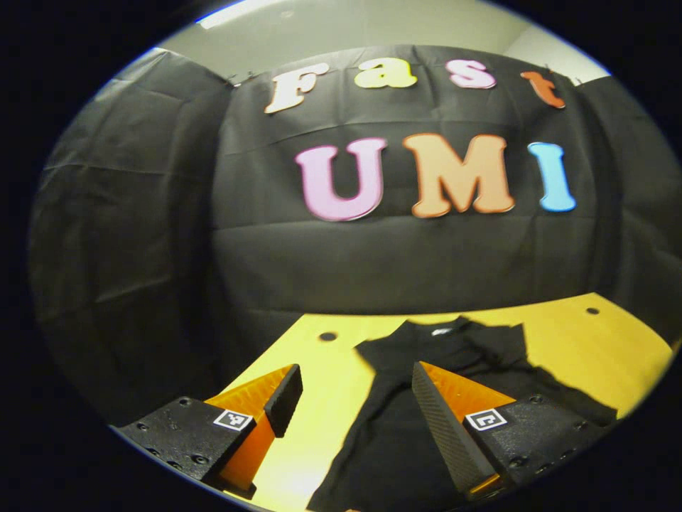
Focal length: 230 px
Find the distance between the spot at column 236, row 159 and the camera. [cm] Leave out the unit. 77.3
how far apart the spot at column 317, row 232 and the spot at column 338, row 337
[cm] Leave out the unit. 36.6
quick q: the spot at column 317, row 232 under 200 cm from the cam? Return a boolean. True
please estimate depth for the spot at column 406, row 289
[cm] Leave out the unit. 66.5
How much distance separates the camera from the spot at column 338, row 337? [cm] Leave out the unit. 51.8
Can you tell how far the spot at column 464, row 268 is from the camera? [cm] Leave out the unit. 61.2
